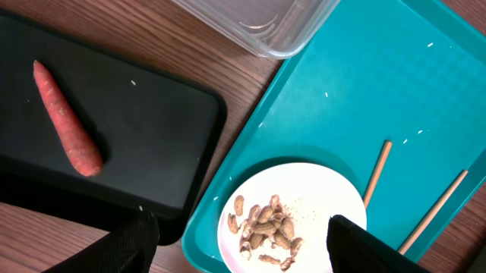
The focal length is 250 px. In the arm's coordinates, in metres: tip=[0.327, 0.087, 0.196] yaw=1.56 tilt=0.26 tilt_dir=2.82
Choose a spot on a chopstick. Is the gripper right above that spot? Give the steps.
Chopstick: at (443, 200)
Spot straight below the gripper: (229, 130)
Error right in the image ≈ 0.286 m
Error up in the image ≈ -0.097 m
Image right, in the arm's axes = (cos(yaw), sin(yaw)) = (cos(1.56), sin(1.56)) = (0.011, 1.000)
Image up, in the arm's axes = (-sin(yaw), cos(yaw)) = (-1.000, 0.011)
Move = error right · image right + error up · image up = 0.286 · (0.011, 1.000) + (-0.097) · (-1.000, 0.011) = (0.100, 0.285) m
Goal = tip + move = (0.327, 0.087) + (0.100, 0.285) = (0.427, 0.372) m
Length of the move = √(0.100² + 0.285²) = 0.302 m
Lined up (within 0.02 m)? 0.302 ≥ 0.02, so no
